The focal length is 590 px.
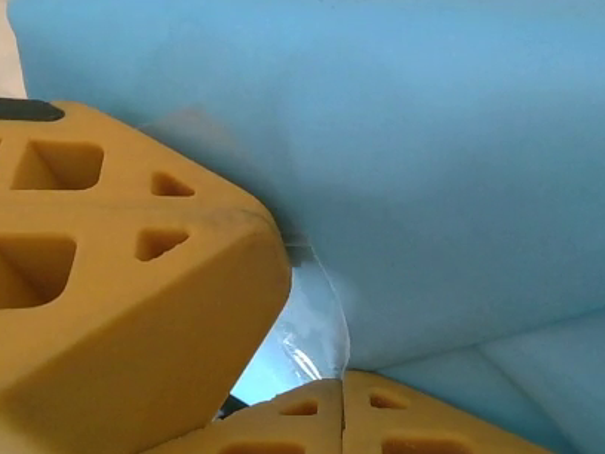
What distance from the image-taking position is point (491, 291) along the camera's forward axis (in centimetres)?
6.6

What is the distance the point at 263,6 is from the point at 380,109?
2.3 centimetres

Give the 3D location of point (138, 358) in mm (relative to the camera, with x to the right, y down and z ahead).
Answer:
(-17, 14, 64)

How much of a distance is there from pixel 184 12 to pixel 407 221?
43 millimetres

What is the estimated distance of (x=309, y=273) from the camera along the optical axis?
0.085m

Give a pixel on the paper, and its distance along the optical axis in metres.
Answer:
[510, 138], 0.057 metres

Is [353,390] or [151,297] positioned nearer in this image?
[151,297]

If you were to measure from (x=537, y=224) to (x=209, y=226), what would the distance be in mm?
38

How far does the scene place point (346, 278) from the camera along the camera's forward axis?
80 mm

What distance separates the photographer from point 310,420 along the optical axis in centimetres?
7.8

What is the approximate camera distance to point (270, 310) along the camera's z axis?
80 millimetres

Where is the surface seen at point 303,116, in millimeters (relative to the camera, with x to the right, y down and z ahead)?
(0, -14, 72)

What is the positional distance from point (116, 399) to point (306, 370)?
4.1 cm

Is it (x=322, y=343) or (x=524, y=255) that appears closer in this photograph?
(x=524, y=255)

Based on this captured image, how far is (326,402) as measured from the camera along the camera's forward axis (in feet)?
0.272

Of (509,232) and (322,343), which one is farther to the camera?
(322,343)

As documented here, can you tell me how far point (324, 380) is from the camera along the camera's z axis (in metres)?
0.090

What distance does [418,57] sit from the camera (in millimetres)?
61
